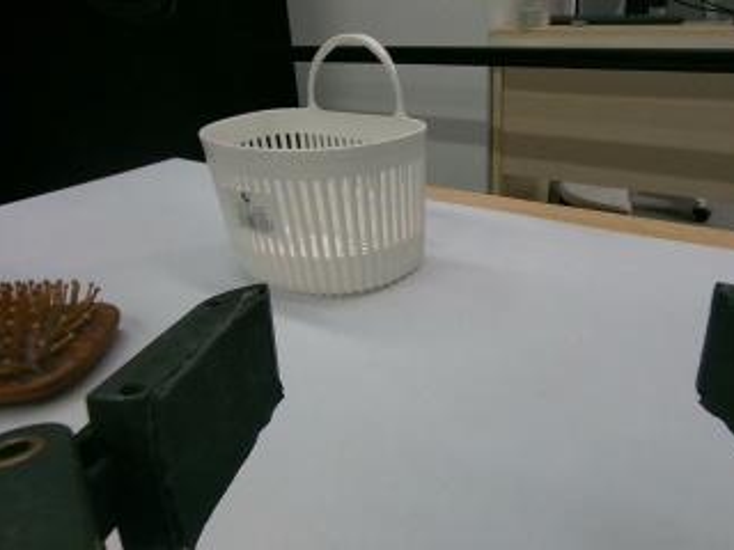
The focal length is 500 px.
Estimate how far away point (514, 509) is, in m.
0.186
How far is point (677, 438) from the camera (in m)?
0.215
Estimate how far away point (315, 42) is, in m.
1.635
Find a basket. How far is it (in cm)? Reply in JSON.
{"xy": [317, 170], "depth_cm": 28.5}
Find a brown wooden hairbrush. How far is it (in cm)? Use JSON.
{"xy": [37, 328], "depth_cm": 25.5}
